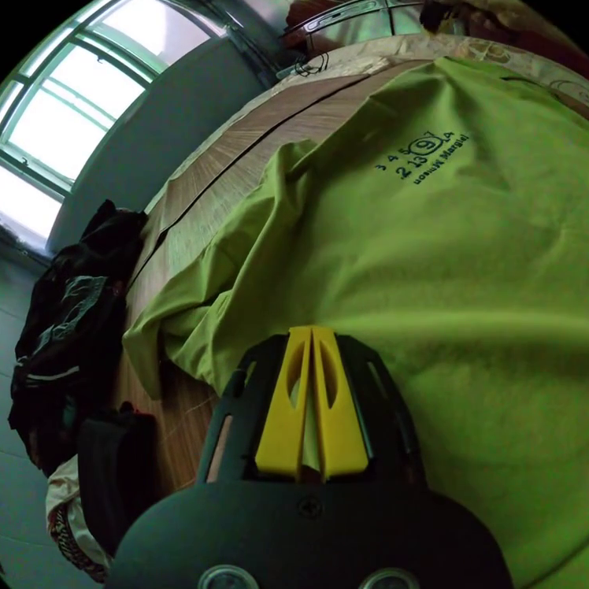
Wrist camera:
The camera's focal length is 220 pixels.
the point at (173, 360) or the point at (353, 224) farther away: point at (173, 360)
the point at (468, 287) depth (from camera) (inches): 6
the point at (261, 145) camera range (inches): 23
